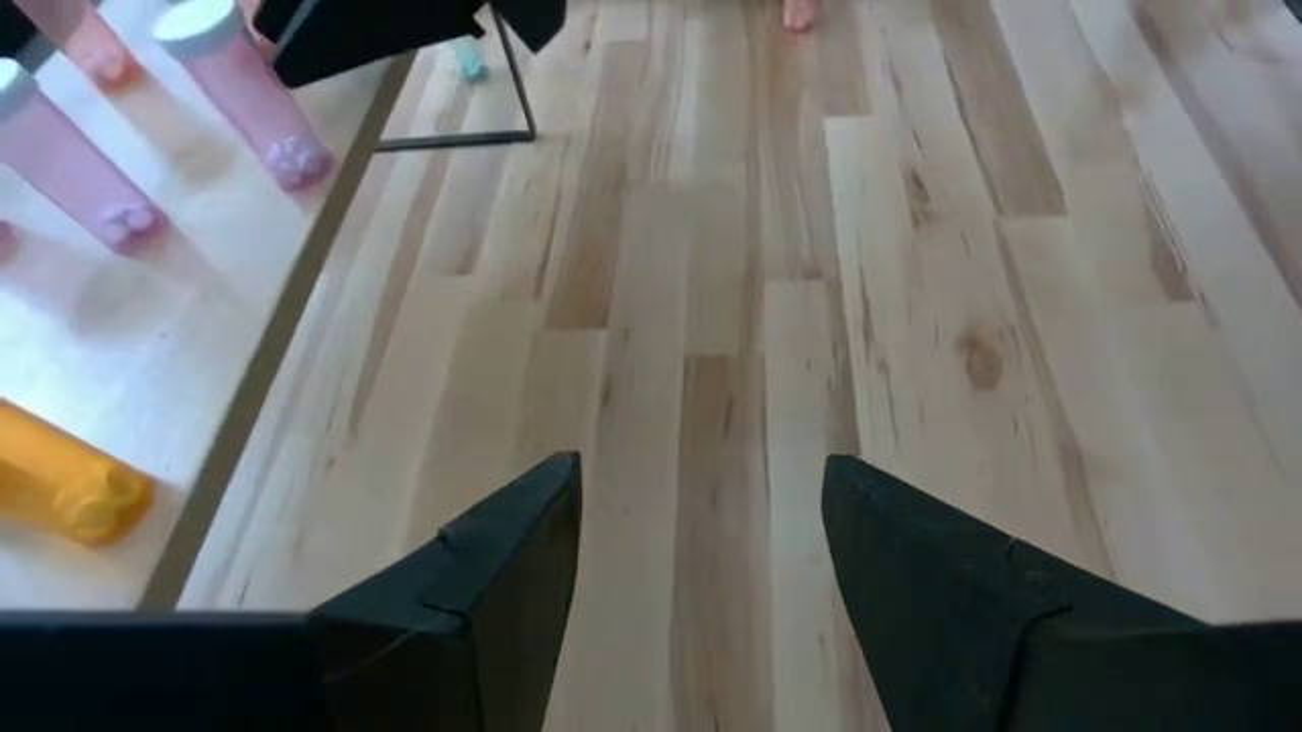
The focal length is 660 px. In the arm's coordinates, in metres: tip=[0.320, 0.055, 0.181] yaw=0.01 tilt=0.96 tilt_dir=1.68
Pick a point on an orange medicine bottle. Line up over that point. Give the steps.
Orange medicine bottle: at (74, 491)
Where the gripper would land: (752, 688)
Offset right in the picture ≈ -0.166 m
Offset up in the picture ≈ 0.024 m
Picture right, in the arm's axes = (cos(yaw), sin(yaw)) = (cos(0.01), sin(0.01)) = (1.000, 0.010)
Picture up, in the arm's axes = (-sin(yaw), cos(yaw)) = (-0.010, 1.000)
Move = offset right · picture right + offset up · picture up = -0.166 · (1.000, 0.010) + 0.024 · (-0.010, 1.000) = (-0.166, 0.022) m
New position = tip + move = (0.320, 0.055) + (-0.166, 0.022) = (0.154, 0.077) m
Length of the move = √((-0.166)² + 0.022²) = 0.167 m
Lined up before the move (within 0.02 m)? 0.167 ≥ 0.02, so no
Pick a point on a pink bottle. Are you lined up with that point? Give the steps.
Pink bottle: at (200, 31)
Where the gripper would land: (752, 688)
Offset right in the picture ≈ -0.155 m
Offset up in the picture ≈ 0.163 m
Picture right, in the arm's axes = (cos(yaw), sin(yaw)) = (cos(0.01), sin(0.01)) = (1.000, 0.010)
Picture up, in the arm's axes = (-sin(yaw), cos(yaw)) = (-0.010, 1.000)
Move = offset right · picture right + offset up · picture up = -0.155 · (1.000, 0.010) + 0.163 · (-0.010, 1.000) = (-0.157, 0.161) m
New position = tip + move = (0.320, 0.055) + (-0.157, 0.161) = (0.163, 0.216) m
Length of the move = √((-0.157)² + 0.161²) = 0.225 m
Lined up (within 0.02 m)? 0.225 ≥ 0.02, so no
